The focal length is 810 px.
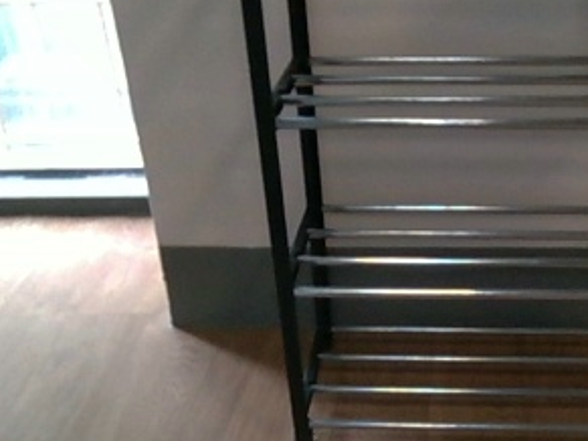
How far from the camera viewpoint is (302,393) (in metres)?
0.83

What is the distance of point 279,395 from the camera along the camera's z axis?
0.90 m

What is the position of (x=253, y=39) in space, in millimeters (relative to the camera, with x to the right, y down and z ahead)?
(-29, -139, 658)

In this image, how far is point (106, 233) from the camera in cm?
130.8

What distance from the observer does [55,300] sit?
1139 millimetres

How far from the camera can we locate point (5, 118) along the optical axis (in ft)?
5.00

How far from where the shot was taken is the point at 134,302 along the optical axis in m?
1.11

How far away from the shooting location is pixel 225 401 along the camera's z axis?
0.90m

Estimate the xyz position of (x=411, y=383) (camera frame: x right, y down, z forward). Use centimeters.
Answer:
(13.3, 18.6, 90.4)

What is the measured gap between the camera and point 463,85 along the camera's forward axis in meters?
0.87

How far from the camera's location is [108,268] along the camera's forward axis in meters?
1.21

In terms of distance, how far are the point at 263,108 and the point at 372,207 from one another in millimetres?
308

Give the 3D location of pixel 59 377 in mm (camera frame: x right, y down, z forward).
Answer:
(-272, 185, 979)
